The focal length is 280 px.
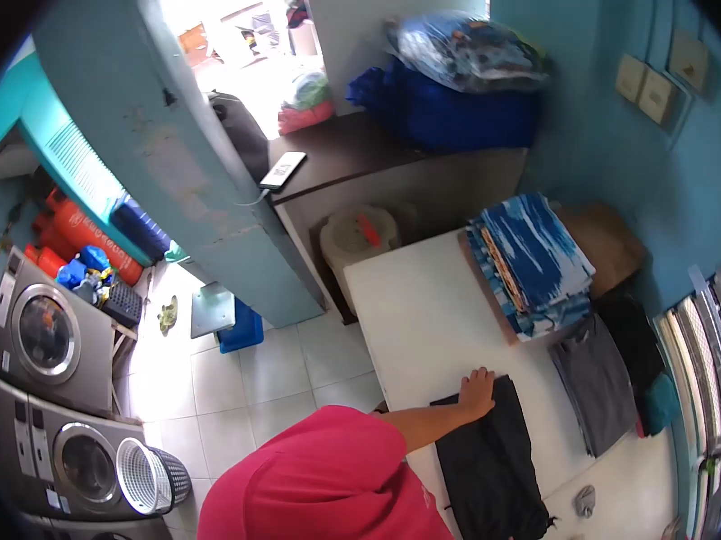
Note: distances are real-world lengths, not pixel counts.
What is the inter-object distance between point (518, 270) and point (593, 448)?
0.49 metres

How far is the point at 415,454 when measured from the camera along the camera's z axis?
1.688ft

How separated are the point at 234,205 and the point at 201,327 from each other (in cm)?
81.6

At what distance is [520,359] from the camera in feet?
1.83

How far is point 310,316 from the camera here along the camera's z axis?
4.815 feet

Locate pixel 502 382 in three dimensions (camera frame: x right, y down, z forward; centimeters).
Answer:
(32.2, 25.5, 53.6)

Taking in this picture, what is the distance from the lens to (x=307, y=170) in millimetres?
718

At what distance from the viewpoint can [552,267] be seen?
0.47 m

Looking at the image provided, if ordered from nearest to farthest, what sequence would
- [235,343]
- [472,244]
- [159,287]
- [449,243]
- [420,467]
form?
[420,467], [472,244], [449,243], [235,343], [159,287]

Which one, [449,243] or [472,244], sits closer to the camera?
[472,244]

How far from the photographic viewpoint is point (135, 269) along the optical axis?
69.49 inches

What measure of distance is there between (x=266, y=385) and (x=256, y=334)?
292 millimetres

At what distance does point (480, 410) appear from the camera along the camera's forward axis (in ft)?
1.47

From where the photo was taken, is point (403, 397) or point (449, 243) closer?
point (403, 397)

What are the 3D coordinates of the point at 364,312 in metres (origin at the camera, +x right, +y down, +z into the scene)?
(0.011, 0.108, 0.694)

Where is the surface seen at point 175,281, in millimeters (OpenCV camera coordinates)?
(-1480, 79, 1858)

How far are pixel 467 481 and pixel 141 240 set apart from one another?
2.39m

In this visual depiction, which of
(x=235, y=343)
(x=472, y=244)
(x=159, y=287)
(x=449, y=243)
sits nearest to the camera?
(x=472, y=244)

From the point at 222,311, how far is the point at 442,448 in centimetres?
116.6

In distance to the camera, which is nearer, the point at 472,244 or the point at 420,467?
the point at 420,467

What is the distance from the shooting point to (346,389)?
53.01 inches

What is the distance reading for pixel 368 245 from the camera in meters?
1.07

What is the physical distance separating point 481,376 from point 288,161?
0.74m
